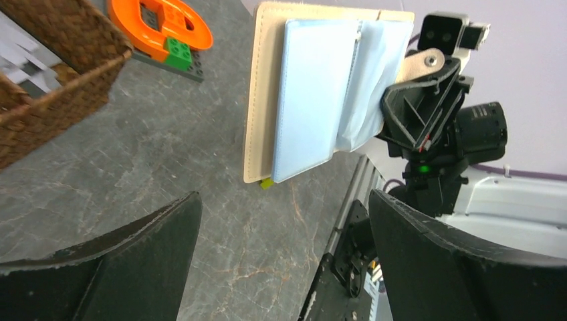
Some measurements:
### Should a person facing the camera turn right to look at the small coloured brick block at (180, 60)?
yes

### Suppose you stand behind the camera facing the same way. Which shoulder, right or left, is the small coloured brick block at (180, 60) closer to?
left

